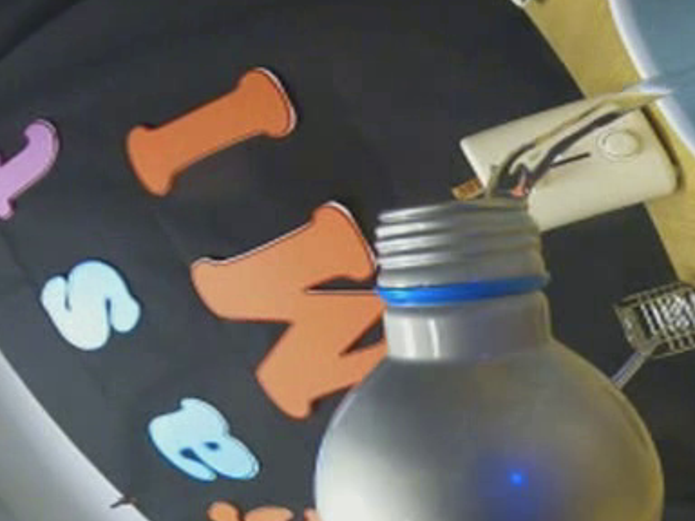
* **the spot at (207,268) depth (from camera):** 90.2 centimeters
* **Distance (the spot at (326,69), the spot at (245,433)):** 77.1 centimeters
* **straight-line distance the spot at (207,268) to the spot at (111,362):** 35.1 centimeters
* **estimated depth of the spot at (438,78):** 71.8 centimeters
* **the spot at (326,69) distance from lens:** 76.0 centimeters
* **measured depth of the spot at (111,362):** 104.2 centimeters
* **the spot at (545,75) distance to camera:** 67.3 centimeters
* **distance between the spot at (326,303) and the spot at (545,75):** 50.2 centimeters
